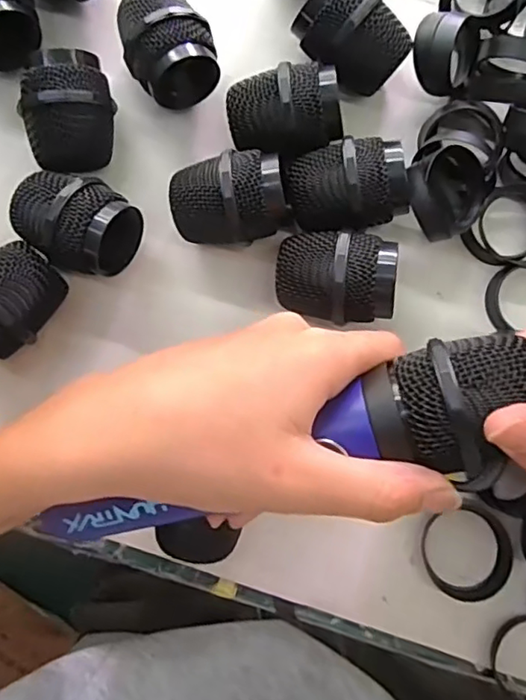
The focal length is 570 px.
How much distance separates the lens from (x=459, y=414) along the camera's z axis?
195 mm

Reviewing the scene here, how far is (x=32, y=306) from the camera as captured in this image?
28.3 cm

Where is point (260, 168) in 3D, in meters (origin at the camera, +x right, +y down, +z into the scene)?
(-0.001, -0.090, 0.272)

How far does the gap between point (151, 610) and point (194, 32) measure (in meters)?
0.39

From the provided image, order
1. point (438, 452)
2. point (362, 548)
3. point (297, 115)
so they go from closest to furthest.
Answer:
point (438, 452)
point (297, 115)
point (362, 548)

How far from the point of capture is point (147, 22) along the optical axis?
0.27 m

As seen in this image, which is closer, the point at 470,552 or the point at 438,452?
the point at 438,452

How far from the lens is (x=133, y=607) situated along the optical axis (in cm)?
45.7

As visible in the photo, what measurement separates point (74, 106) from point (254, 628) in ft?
1.07

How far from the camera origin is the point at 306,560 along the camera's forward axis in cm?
30.8

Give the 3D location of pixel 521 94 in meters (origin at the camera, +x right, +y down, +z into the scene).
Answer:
(0.138, -0.137, 0.288)

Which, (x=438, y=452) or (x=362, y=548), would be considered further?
(x=362, y=548)

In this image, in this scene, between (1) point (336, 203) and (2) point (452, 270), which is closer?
(1) point (336, 203)

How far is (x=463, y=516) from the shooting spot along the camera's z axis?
311 mm

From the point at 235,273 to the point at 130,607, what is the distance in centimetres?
28.8

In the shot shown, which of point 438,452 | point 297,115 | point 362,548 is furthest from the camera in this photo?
point 362,548

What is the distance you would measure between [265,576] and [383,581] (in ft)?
0.20

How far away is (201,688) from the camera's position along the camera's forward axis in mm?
365

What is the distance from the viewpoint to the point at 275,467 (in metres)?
0.19

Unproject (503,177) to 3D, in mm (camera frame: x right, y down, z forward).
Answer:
(133, -96, 304)

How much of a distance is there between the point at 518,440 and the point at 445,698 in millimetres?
363

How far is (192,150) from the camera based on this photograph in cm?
32.3

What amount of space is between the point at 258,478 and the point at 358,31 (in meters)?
0.23
